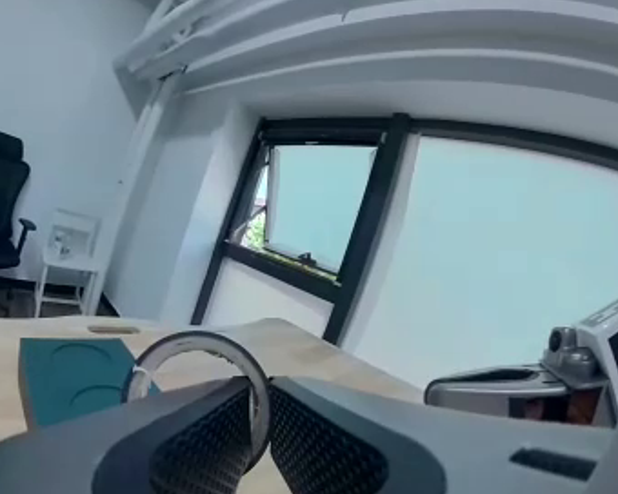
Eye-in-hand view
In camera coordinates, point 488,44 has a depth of eighty-seven centimetres.
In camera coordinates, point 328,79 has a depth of one hundred twenty-one centimetres.
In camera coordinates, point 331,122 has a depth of one hundred fifty centimetres.
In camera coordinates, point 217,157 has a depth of one hundred fifty-six centimetres.
